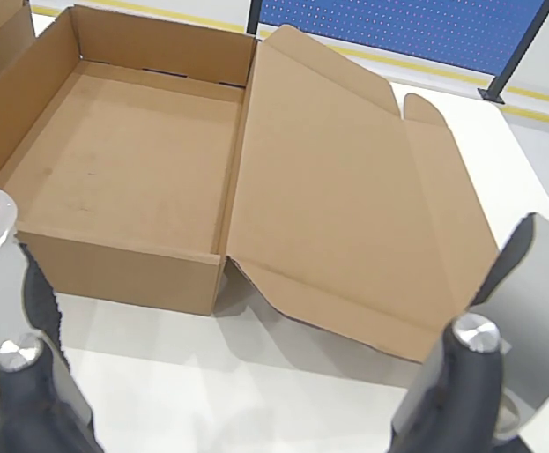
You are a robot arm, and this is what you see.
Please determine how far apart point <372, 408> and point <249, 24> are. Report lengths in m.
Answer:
2.403 meters.
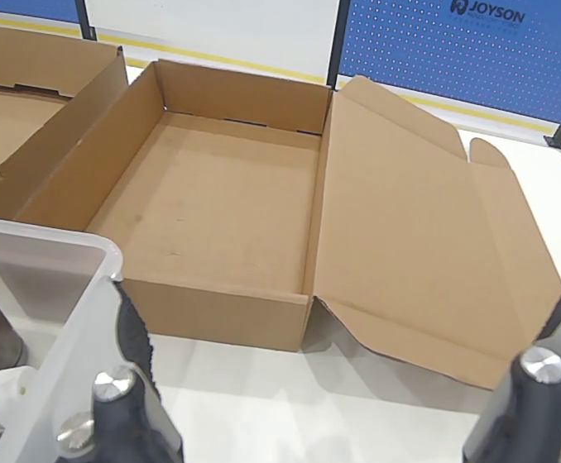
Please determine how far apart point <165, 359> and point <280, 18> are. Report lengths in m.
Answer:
2.348 meters.
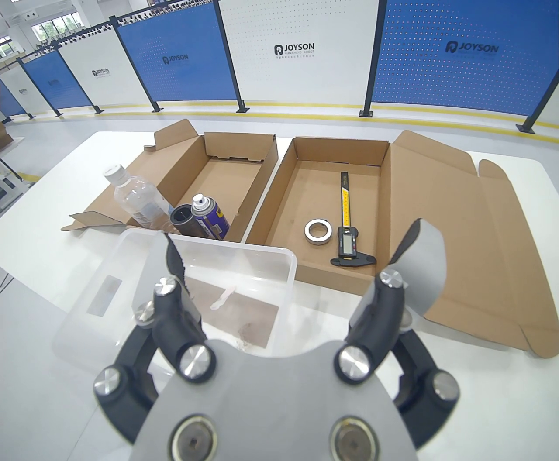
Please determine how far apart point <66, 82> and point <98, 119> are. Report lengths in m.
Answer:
0.847 meters.
